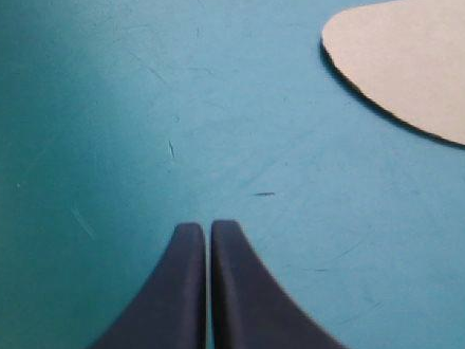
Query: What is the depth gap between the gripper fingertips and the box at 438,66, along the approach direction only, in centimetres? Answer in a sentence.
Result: Ignoring sideways offset, the box at 438,66 is ahead of the fingertips along the tool axis by 16.4 centimeters.
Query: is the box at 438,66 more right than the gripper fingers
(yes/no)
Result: yes
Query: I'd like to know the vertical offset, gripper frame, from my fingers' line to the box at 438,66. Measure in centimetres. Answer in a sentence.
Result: In the end effector frame, the vertical misalignment between the approach axis and the box at 438,66 is 0.3 centimeters up.
